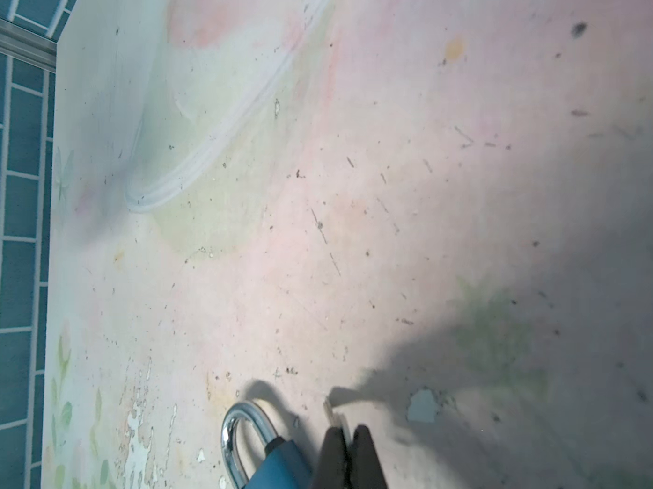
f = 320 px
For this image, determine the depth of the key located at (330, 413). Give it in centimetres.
12.1 centimetres
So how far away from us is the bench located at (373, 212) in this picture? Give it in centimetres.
11.6 centimetres
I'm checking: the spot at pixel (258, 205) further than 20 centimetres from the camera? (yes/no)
no
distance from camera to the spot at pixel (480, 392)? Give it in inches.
3.4 inches
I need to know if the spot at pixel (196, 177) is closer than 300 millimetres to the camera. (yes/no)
yes
